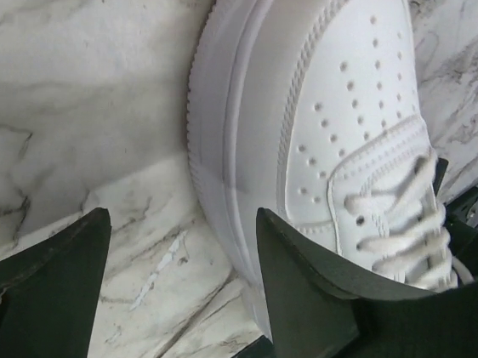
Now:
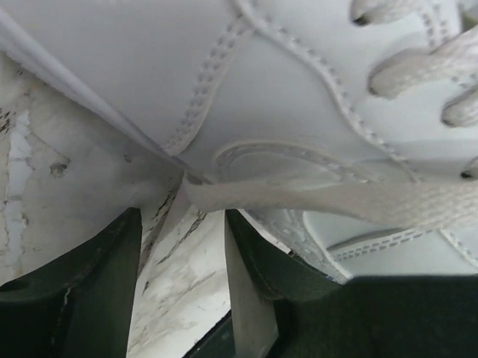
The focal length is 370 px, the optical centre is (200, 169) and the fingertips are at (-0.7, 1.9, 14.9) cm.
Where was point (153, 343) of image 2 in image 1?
out of view
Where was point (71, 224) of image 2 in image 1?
[167, 294]
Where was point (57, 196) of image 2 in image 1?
[172, 276]
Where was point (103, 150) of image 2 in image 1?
[204, 255]
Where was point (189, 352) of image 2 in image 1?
out of view
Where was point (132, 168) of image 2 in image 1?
[209, 269]
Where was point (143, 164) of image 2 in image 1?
[215, 267]
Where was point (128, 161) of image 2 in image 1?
[211, 264]
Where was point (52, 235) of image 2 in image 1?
[156, 298]
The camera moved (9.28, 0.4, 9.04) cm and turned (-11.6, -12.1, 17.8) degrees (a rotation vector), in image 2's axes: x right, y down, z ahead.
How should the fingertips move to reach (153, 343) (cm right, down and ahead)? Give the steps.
Same point in image 1: out of view, so can't triangulate
Estimated depth ≈ 19.7 cm
Right of the camera = (x - centre x) · depth / focal length = (153 - 200) · 19.7 / 370 = -2.5 cm
Down from the camera = (y - centre y) · depth / focal length = (343 - 169) · 19.7 / 370 = 9.3 cm
From the fingertips = (right, down, depth) - fingertips = (-2.5, 9.3, 19.7) - (-0.7, 1.9, 14.9) = (-1.8, 7.4, 4.8) cm
Between the fingers? no
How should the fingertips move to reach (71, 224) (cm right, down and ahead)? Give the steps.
Same point in image 1: (167, 294)
Lens distortion: small
Corrected for the turn = (167, 294) rotated by (11.6, 12.1, -17.8) degrees = (271, 209)
Disparity in x = 271 - 71 = 200 px
Pixels from centre = 271 - 200 = 71 px
Depth = (focal length · move right - pixels from centre · move ahead) / disparity = (370 · 9.28 - 71 · 9.04) / 200 = (3433.6 - 641.84) / 200 = 2791.76 / 200 = 14.0 cm
Right of the camera = (x - centre x) · depth / focal length = (71 - 200) · 14.0 / 370 = -4.9 cm
Down from the camera = (y - centre y) · depth / focal length = (224 - 169) · 14.0 / 370 = 2.1 cm
From the fingertips = (right, down, depth) - fingertips = (-4.9, 2.1, 14.0) - (-0.7, 1.9, 14.9) = (-4.2, 0.2, -0.9) cm
Between the fingers? maybe
